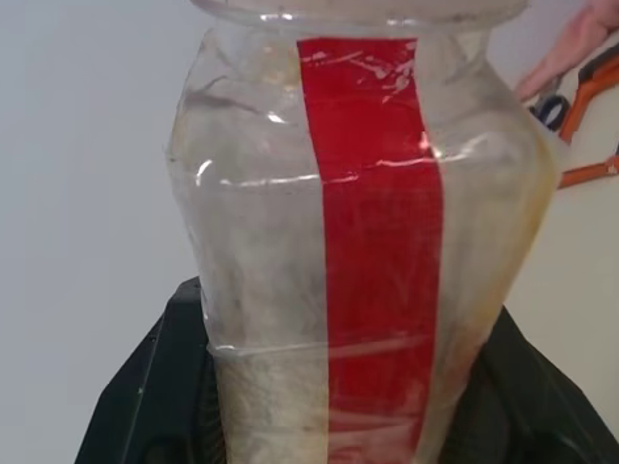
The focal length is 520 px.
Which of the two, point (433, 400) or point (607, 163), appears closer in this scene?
point (433, 400)

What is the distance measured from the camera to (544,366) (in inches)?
2.57

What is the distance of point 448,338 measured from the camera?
64mm

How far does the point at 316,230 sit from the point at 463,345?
0.081 ft

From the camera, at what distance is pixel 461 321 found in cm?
6.4

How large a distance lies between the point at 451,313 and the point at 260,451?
3.3cm

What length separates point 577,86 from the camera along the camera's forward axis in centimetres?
56.2

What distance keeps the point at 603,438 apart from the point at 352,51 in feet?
0.18

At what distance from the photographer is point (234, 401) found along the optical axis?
0.07 m

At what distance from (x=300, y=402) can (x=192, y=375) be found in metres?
0.01

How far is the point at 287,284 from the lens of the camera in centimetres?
6.1

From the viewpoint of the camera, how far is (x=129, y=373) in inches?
2.46

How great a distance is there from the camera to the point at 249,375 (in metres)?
0.07

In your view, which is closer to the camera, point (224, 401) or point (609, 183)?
point (224, 401)

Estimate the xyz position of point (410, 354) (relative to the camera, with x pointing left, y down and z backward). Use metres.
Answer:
(-0.012, 0.015, -0.063)

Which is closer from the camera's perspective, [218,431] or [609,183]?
[218,431]

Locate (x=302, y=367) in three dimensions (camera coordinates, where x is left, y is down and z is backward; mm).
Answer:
(1, 17, -64)

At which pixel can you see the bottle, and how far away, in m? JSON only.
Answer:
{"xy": [369, 250], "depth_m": 0.058}
